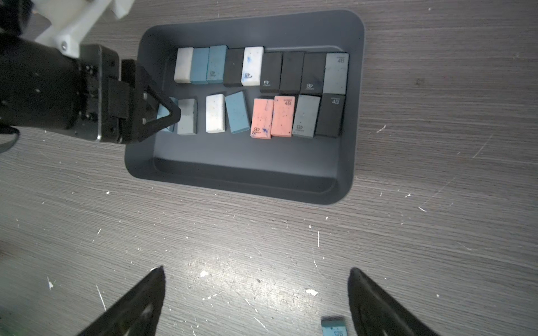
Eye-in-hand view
Q1. In the photo, compared with the storage box at 247,177, is the pink erasers down or up?
[A] up
[B] down
A1. A

Q2. if the fingers only open to 10 millimetres, is one of the pink erasers narrow enough for them?
[A] No
[B] Yes
A2. A

